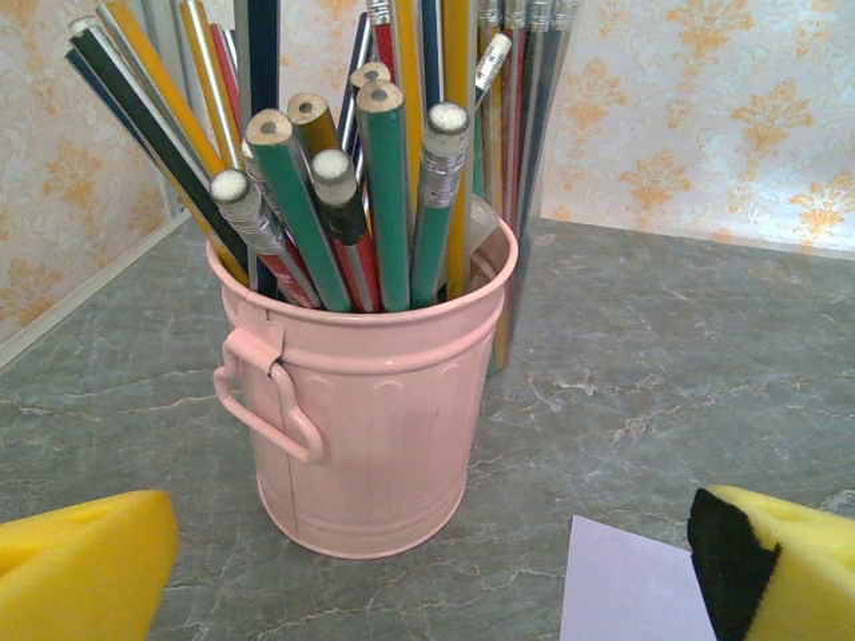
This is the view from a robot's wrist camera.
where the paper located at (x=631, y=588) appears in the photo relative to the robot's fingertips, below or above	below
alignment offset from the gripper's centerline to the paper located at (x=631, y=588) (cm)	right 8, down 10
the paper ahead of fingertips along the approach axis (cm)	7
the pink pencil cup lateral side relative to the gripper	left
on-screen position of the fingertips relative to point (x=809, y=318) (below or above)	below
